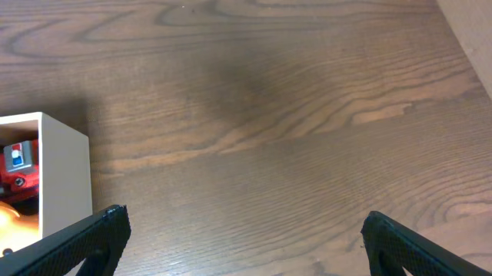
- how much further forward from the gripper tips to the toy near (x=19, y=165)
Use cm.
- 15.9 centimeters
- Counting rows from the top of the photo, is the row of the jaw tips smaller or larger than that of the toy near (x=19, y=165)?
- larger
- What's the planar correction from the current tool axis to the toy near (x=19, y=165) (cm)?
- left 24.6 centimeters; down 6.9 centimeters
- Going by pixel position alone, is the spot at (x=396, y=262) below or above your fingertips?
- below
